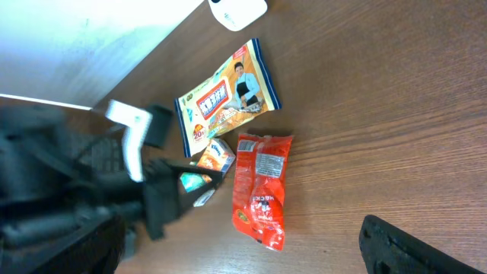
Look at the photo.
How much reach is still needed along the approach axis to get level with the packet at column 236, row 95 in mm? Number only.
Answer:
338
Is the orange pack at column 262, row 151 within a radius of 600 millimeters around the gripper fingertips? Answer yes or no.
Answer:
Yes
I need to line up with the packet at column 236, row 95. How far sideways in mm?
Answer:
left: 11
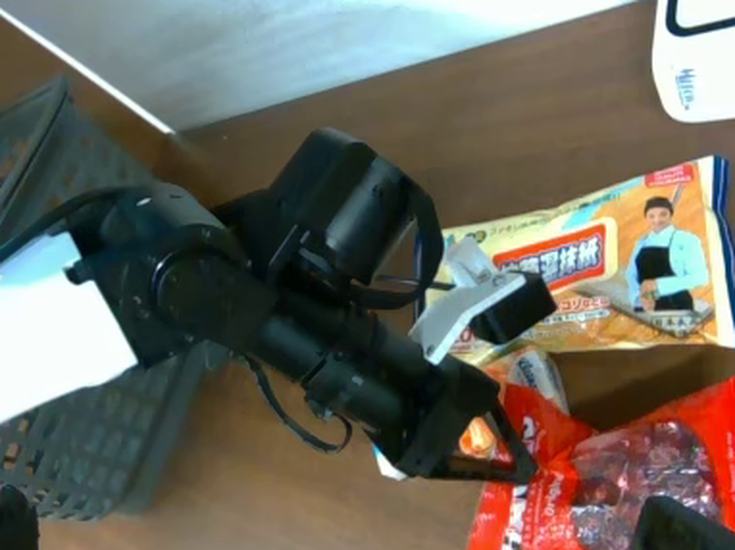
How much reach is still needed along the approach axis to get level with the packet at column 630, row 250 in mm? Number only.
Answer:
306
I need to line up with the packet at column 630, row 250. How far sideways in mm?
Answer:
right: 190
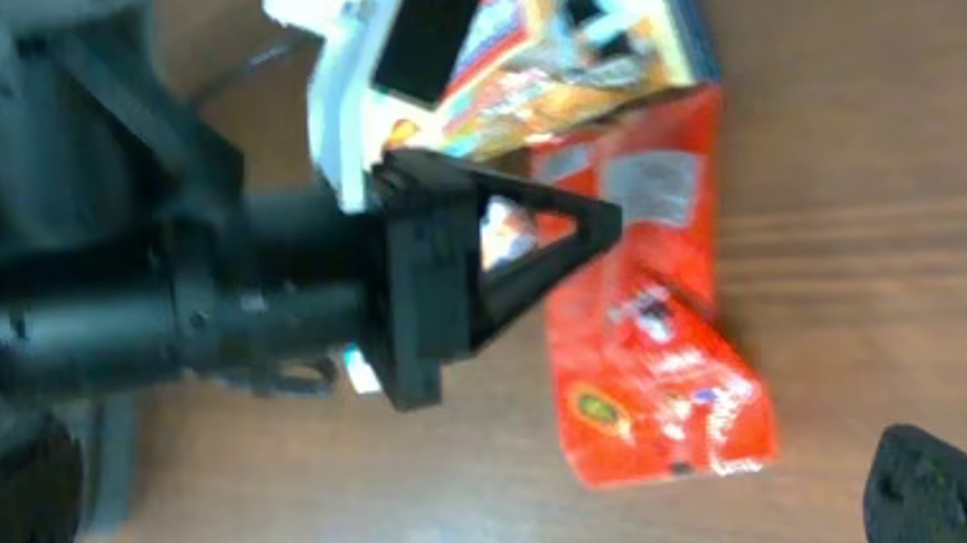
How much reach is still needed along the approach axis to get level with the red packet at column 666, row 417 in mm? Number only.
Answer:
190
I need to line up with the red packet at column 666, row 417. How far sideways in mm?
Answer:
right: 78
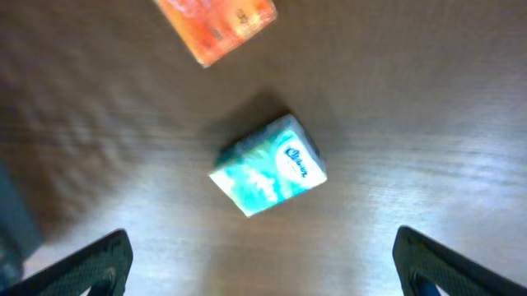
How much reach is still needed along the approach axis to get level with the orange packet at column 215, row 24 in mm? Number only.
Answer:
93
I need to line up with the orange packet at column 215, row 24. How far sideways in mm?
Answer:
left: 27
